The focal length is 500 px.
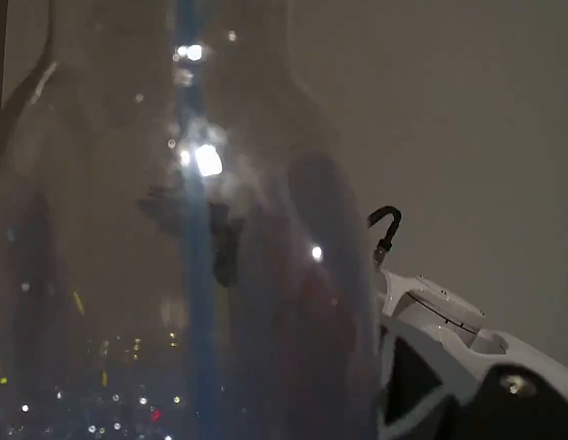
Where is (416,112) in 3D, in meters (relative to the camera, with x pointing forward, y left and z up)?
(0.670, -0.178, 0.139)

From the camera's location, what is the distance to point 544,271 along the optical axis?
2.218 feet

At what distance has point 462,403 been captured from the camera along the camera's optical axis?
0.078m

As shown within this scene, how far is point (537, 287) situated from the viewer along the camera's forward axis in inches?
26.69

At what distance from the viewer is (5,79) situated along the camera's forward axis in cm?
50.1

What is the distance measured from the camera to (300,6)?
66.6cm

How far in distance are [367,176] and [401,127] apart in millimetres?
77

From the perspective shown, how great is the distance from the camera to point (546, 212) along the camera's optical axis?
671 millimetres

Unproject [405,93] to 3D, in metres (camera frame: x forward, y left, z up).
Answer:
(0.668, -0.165, 0.164)

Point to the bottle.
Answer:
[179,76]

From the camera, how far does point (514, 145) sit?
2.185 ft

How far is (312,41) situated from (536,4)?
0.973 feet

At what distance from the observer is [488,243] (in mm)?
677
